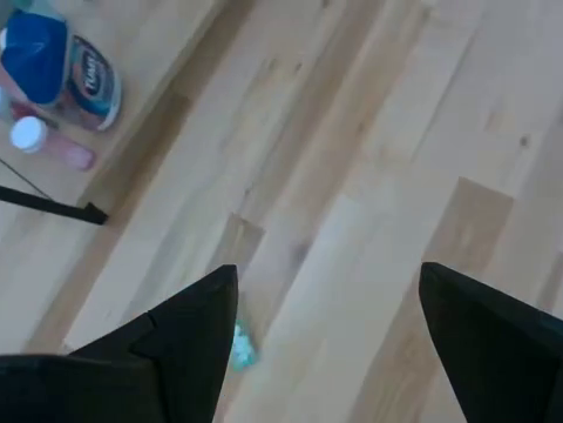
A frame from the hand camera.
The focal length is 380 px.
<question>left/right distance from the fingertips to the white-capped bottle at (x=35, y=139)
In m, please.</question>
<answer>0.208 metres left.</answer>
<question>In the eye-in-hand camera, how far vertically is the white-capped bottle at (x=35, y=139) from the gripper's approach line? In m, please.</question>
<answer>0.012 metres up.</answer>
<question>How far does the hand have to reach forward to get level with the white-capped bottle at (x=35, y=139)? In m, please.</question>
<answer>~0.193 metres.</answer>
